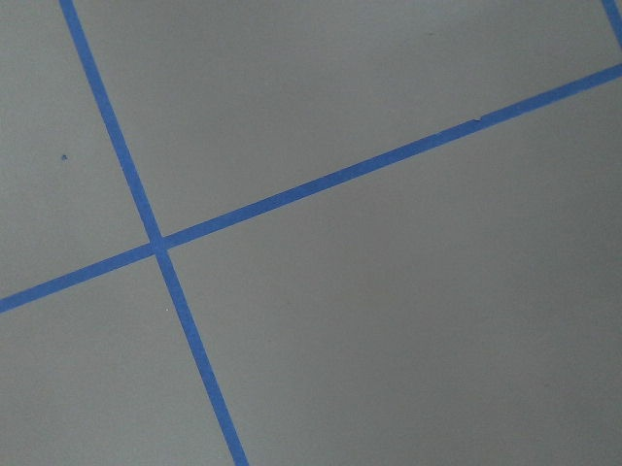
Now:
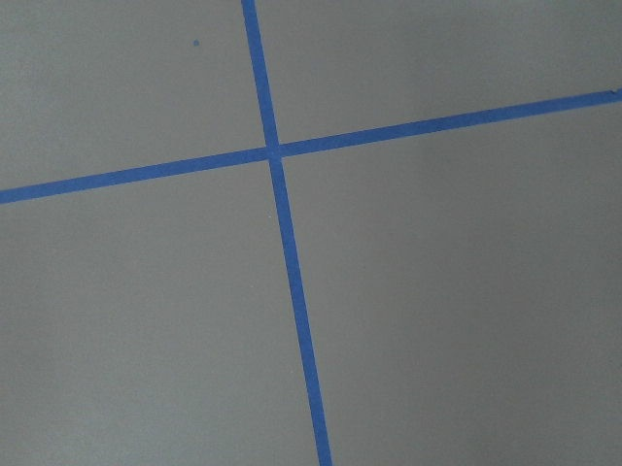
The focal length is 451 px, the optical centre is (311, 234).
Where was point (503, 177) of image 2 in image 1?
[387, 224]
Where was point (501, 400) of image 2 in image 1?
[432, 444]
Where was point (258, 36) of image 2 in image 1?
[121, 139]
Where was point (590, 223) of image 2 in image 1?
[482, 251]
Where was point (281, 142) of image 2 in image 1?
[164, 235]
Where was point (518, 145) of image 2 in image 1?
[394, 190]
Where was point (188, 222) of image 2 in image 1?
[88, 332]
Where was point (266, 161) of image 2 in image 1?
[153, 256]
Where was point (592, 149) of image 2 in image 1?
[468, 179]
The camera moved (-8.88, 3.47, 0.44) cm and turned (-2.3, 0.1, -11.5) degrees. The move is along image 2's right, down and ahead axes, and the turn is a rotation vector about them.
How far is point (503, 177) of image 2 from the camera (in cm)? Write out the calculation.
Same point in image 1: (387, 224)
Lens distortion: small
Corrected for the turn = (387, 224) rotated by (2.3, -0.1, 11.5) degrees = (389, 221)
Shift in x = 389 - 503 = -114 px
Pixels from centre = 389 - 311 = 78 px
Depth = (focal length × move right - pixels from centre × move ahead) / shift = (451 × (-8.88) - 78 × 0.44) / (-114) = (-4004.88 - 34.32) / (-114) = -4039.2 / (-114) = 35.4 cm
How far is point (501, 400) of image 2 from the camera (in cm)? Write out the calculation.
Same point in image 1: (432, 444)
Lens distortion: small
Corrected for the turn = (432, 444) rotated by (2.3, -0.1, 11.5) degrees = (387, 442)
Shift in x = 387 - 501 = -114 px
Pixels from centre = 387 - 311 = 76 px
Depth = (focal length × move right - pixels from centre × move ahead) / shift = (451 × (-8.88) - 76 × 0.44) / (-114) = (-4004.88 - 33.44) / (-114) = -4038.32 / (-114) = 35.4 cm
